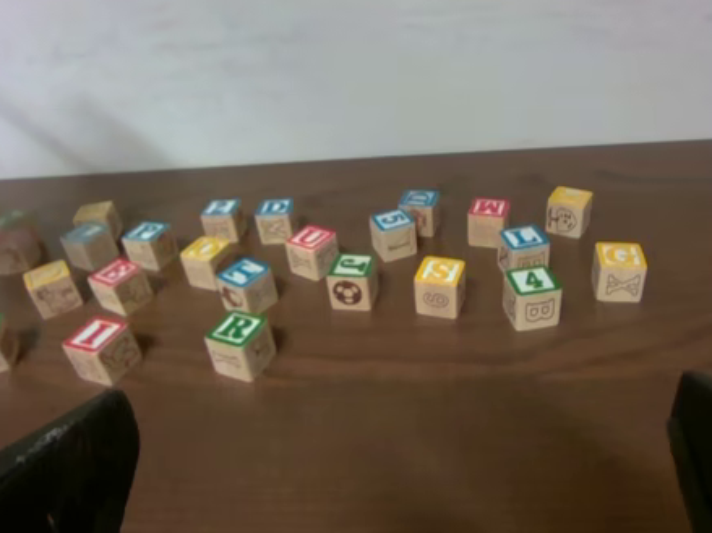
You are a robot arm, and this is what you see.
**Question:** Turning the camera which way, right or left, would succeed in moving the block at (240, 344) toward the centre of the frame?
**Answer:** left

**Question:** If I tell you to grab whichever is farther left in the image, which do you take, the block at (240, 344) or the cube at (532, 290)?
**Answer:** the block

**Question:** Splitting the photo down the middle, which half would be wrong to throw away if the cube at (532, 290) is needed, left or right?
**Answer:** right

